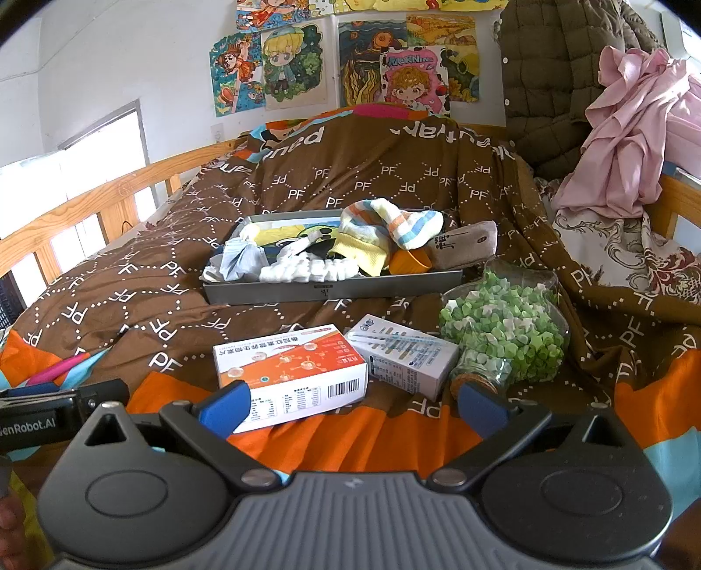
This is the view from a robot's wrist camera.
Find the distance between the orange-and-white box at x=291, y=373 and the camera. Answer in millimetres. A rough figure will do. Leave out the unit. 266
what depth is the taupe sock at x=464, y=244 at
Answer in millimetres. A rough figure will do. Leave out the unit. 407
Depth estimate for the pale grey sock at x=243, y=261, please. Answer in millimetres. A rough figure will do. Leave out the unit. 421
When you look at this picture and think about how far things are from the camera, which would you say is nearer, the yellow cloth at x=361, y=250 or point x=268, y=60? yellow cloth at x=361, y=250
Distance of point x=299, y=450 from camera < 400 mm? yes
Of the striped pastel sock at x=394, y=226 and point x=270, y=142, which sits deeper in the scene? point x=270, y=142
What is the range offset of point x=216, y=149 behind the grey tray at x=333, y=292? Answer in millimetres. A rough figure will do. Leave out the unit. 531
